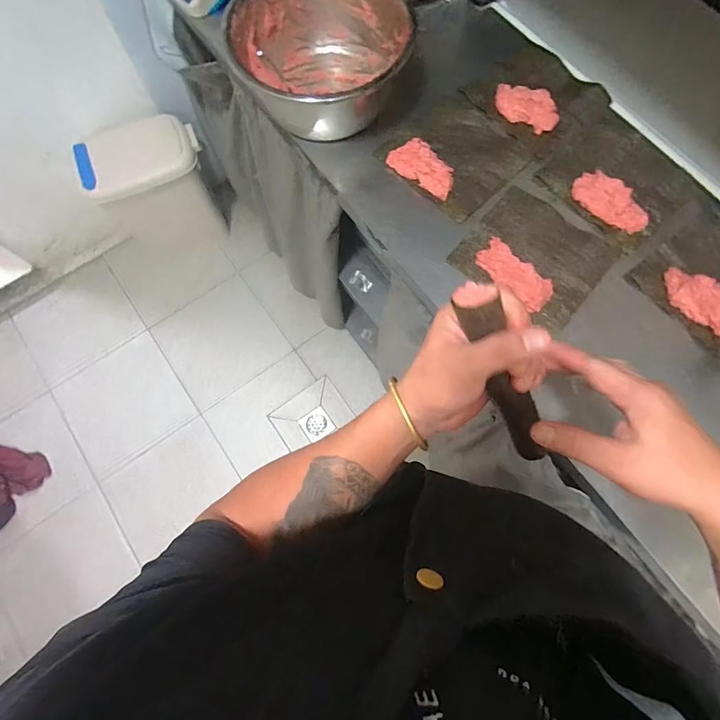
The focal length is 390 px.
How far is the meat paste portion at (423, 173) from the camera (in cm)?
64.5
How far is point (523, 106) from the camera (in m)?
0.661
